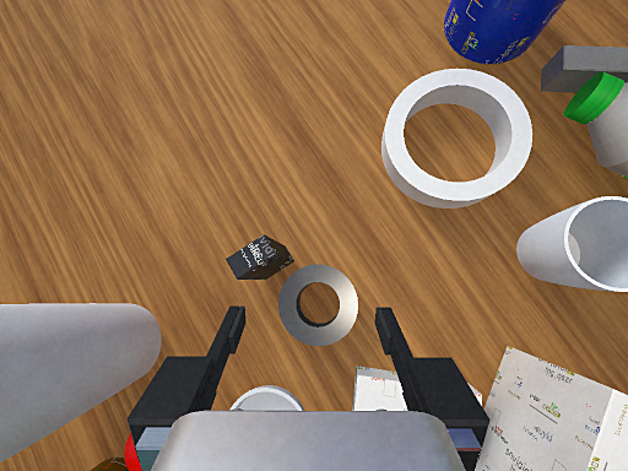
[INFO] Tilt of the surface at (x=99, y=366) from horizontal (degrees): 86
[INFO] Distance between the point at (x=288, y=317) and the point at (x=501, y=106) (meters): 0.219
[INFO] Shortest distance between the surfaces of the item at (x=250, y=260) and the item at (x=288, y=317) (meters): 0.009
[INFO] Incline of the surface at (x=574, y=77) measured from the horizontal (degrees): 90
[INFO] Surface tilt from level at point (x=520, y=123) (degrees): 0
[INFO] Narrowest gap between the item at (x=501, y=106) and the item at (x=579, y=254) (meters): 0.033
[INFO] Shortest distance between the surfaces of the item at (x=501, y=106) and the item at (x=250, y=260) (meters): 0.102
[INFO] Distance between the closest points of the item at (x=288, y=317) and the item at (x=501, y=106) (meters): 0.081
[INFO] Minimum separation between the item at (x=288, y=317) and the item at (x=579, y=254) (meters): 0.121
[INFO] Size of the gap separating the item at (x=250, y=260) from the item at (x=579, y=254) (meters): 0.164
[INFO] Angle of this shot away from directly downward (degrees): 10
